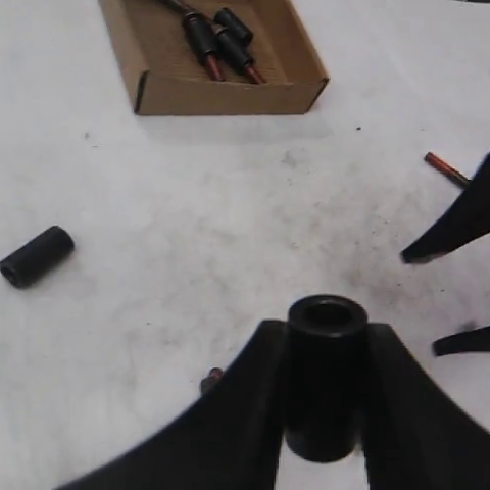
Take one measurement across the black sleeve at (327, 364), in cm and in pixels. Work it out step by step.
Real size ≈ 3.7 cm
Edge pixels: (324, 463), (330, 295)
Apparent size = sqrt((330 - 324)^2 + (463 - 295)^2) = 168 px
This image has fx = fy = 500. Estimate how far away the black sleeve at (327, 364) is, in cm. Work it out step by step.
Distance from the camera = focal length * real size / apparent size = 500 * 3.7 / 168 = 11.0 cm
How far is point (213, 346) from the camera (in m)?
0.29
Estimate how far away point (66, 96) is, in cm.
34.3
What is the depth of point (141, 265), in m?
0.30
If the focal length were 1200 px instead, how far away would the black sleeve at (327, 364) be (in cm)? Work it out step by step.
Distance from the camera = focal length * real size / apparent size = 1200 * 3.7 / 168 = 26.4 cm
